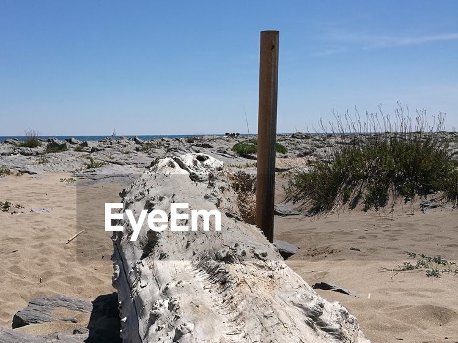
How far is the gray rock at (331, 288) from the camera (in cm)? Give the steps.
Opposite edges: (311, 285), (355, 293)
True span ≈ 39.4 cm
Span in the image = √((355 − 311)² + (293 − 285)²) = 45 px
Focal length ≈ 500 px
Depth = focal length × true span / span in the image = 500 × 39.4 / 45 = 437.8 cm
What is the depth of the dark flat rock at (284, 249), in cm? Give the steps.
Opposite edges: (275, 239), (287, 259)
True span ≈ 27.4 cm
Span in the image = √((287 − 275)² + (259 − 239)²) = 23 px
Depth = focal length × true span / span in the image = 500 × 27.4 / 23 = 595.7 cm
